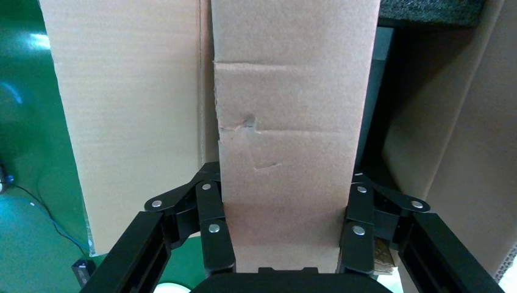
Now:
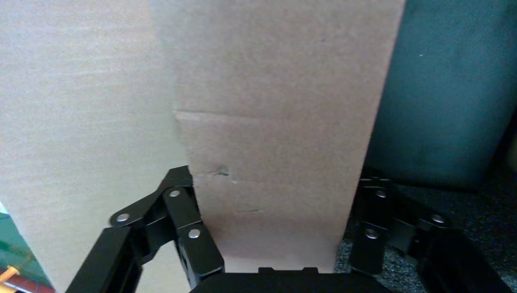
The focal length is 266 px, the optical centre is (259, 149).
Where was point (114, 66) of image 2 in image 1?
[165, 78]
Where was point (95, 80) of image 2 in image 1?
[152, 84]
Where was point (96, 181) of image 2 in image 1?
[138, 146]
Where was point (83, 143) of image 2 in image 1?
[137, 120]
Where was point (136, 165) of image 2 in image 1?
[165, 138]
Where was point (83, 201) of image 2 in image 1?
[127, 159]
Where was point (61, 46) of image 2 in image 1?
[138, 64]
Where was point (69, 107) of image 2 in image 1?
[134, 98]
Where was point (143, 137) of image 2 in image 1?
[172, 120]
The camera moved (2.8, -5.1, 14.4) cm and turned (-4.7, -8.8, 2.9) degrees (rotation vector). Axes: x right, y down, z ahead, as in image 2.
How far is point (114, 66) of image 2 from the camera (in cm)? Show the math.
Match in image 1: (165, 78)
Lens distortion: small
Corrected for the turn = (165, 78) rotated by (4.7, 8.8, -2.9) degrees = (203, 61)
Parallax in x = 203 - 114 = 89 px
Pixels from centre = 203 - 259 = -56 px
Depth = (focal length * move right - pixels from centre * move ahead) / parallax = (266 * 2.8 - (-56) * 14.4) / 89 = (744.8 - (-806.4)) / 89 = 1551.2 / 89 = 17.4 cm
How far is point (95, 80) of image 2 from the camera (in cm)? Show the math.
Match in image 1: (152, 84)
Lens distortion: small
Corrected for the turn = (152, 84) rotated by (4.7, 8.8, -2.9) degrees = (192, 69)
Parallax in x = 192 - 95 = 97 px
Pixels from centre = 192 - 259 = -67 px
Depth = (focal length * move right - pixels from centre * move ahead) / parallax = (266 * 2.8 - (-67) * 14.4) / 97 = (744.8 - (-964.8)) / 97 = 1709.6 / 97 = 17.6 cm
